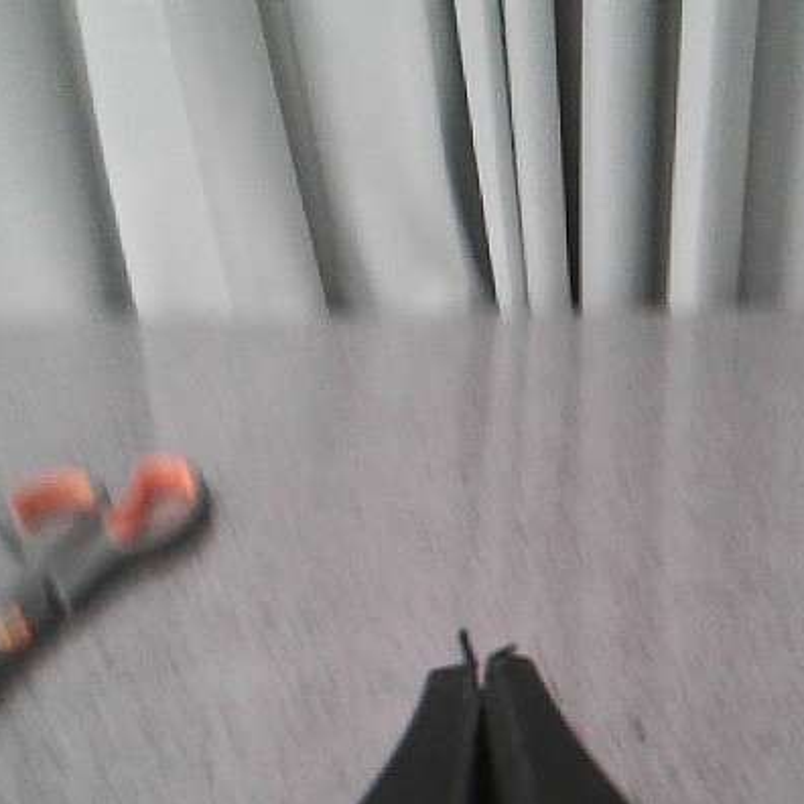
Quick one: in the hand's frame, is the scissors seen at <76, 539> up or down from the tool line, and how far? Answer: Down: 81 mm.
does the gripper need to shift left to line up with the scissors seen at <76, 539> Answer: Yep.
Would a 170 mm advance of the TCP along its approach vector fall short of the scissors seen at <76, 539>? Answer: Yep.
